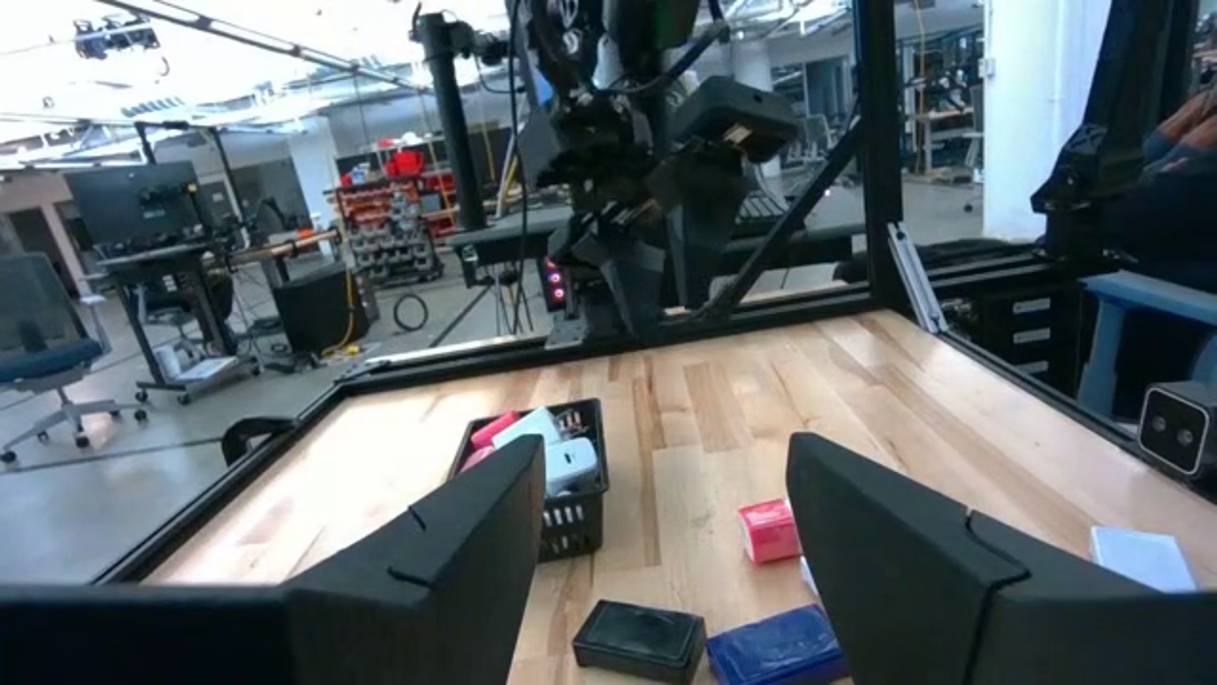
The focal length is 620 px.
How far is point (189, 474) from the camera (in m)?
2.53
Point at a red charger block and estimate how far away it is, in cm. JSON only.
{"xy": [771, 533], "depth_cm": 36.1}
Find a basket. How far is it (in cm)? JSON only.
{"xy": [573, 520], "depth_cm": 39.1}
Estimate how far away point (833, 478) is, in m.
0.09
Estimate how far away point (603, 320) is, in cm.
79.1
